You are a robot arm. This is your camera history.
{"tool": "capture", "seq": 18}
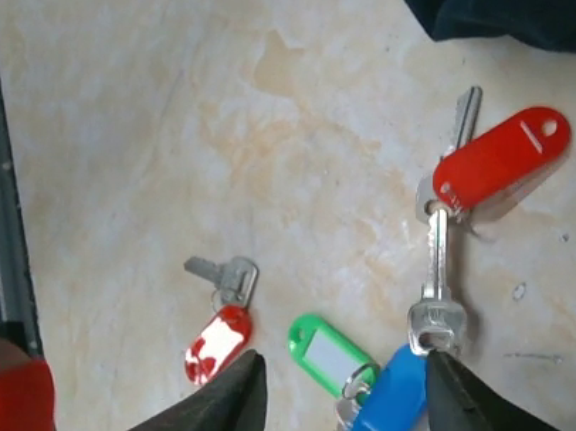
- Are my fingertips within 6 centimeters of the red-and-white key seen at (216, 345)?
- no
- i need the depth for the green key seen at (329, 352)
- approximately 22.5 centimeters
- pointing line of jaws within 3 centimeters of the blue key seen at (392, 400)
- no
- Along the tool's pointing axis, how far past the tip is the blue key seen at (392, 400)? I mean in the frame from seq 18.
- approximately 1.5 centimeters
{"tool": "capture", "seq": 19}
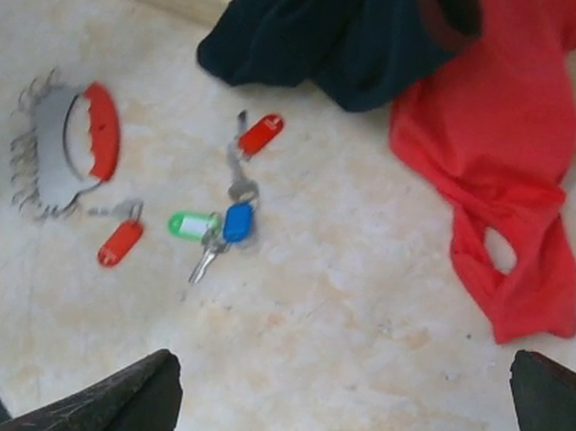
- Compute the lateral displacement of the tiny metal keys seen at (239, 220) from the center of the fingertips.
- 9.9 centimeters left
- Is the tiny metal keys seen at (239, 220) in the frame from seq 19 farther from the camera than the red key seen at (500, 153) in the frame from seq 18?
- yes
